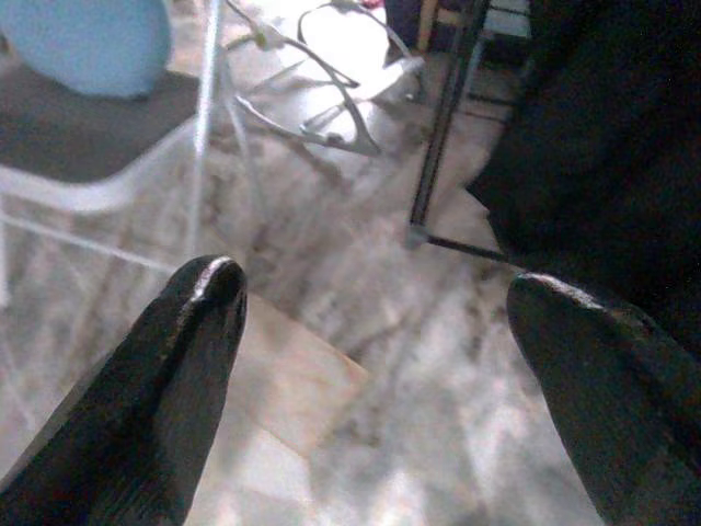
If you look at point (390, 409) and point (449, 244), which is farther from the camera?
point (449, 244)

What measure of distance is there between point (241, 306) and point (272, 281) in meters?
0.879

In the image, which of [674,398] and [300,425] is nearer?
[674,398]

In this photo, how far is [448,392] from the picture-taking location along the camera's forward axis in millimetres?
830

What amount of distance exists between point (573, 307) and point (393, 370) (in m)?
0.797

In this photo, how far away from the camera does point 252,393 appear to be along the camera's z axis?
31.49 inches

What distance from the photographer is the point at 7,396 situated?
762mm

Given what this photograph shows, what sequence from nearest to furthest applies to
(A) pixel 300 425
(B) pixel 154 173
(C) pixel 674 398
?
(C) pixel 674 398, (B) pixel 154 173, (A) pixel 300 425

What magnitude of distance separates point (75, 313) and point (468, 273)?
0.830 m

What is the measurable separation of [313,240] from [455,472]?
57.3 cm

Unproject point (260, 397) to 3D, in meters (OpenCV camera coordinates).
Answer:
(-0.168, 0.242, 0.798)

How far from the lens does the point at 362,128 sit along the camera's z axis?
115.8cm

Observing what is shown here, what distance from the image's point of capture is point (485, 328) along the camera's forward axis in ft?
3.041

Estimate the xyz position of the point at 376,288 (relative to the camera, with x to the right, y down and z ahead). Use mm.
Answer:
(49, 57, 971)

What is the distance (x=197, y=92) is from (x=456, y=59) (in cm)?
48.7

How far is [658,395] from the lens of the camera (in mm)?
60

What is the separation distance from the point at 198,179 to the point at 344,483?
1.783 ft

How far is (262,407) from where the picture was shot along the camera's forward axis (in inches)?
30.98

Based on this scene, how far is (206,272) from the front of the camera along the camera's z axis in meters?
0.087

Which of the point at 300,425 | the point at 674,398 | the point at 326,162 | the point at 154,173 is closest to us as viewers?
the point at 674,398

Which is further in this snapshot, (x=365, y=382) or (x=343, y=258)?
(x=343, y=258)

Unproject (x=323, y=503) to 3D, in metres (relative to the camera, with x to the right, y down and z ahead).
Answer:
(-0.047, 0.379, 0.696)

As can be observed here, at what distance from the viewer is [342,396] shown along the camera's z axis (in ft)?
2.663
